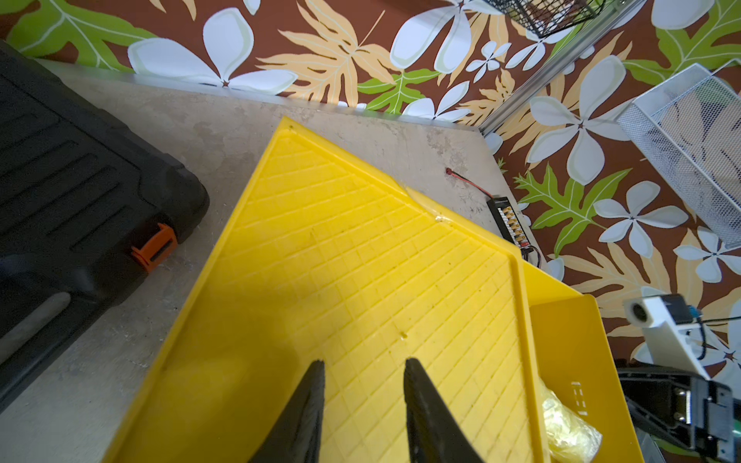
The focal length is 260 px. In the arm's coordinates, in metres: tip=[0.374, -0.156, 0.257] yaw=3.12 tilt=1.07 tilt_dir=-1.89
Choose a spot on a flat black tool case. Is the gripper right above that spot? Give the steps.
Flat black tool case: at (61, 179)
Spot straight below the gripper: (343, 376)
Offset right in the image: about -0.192 m
Offset up in the image: about 0.131 m
Image right, in the arm's axes = (cos(yaw), sin(yaw)) = (cos(3.12), sin(3.12)) = (-1.000, 0.022)
Image up, in the arm's axes = (-sin(yaw), cos(yaw)) = (-0.022, -1.000)
Move = offset right * image right + offset up * image up = -0.192 * (-1.000, 0.022) + 0.131 * (-0.022, -1.000) = (0.189, -0.135) m
Target = tip + move = (0.374, -0.156) + (0.189, -0.135) = (0.563, -0.291) m
Length of the move = sqrt(0.189^2 + (-0.135)^2) = 0.232 m
Lined up (within 0.02 m)? 0.232 >= 0.02, so no
